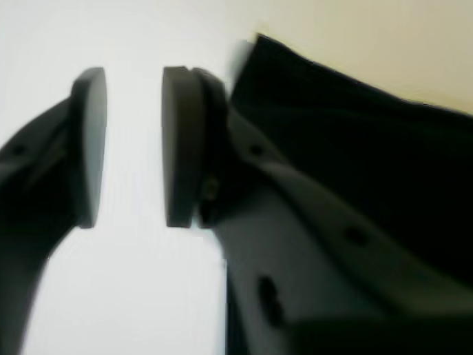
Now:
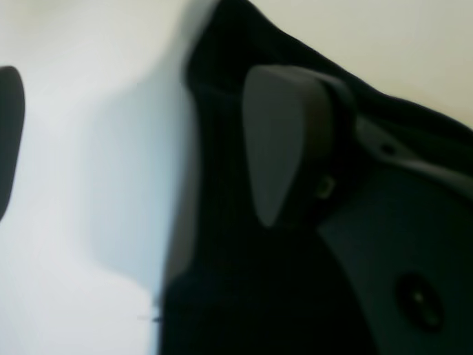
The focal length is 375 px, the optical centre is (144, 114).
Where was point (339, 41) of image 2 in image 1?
[371, 60]
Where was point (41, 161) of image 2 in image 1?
[148, 158]
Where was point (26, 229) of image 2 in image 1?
[141, 200]
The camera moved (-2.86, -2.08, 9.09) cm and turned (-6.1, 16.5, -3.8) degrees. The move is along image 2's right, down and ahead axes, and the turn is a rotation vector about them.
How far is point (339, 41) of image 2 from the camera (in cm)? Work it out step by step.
Match in image 1: (371, 60)
Lens distortion: small
Without the rotation = (371, 60) rotated by (6.1, -16.5, 3.8) degrees = (249, 38)
Disparity in x = 249 - 339 = -90 px
Pixels from centre = 249 - 144 = 105 px
Depth = (focal length * move right - pixels from centre * move ahead) / disparity = (375 * (-2.86) - 105 * 9.09) / (-90) = (-1072.5 - 954.45) / (-90) = -2026.95 / (-90) = 22.5 cm
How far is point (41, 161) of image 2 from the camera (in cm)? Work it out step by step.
Match in image 1: (148, 158)
Lens distortion: small
Without the rotation = (148, 158) rotated by (6.1, -16.5, 3.8) degrees = (36, 115)
Disparity in y = 115 - 161 = -46 px
Pixels from centre = 115 - 114 = 1 px
Depth = (focal length * move down - pixels from centre * move ahead) / disparity = (375 * (-2.08) - 1 * 9.09) / (-46) = (-780 - 9.09) / (-46) = -789.09 / (-46) = 17.2 cm
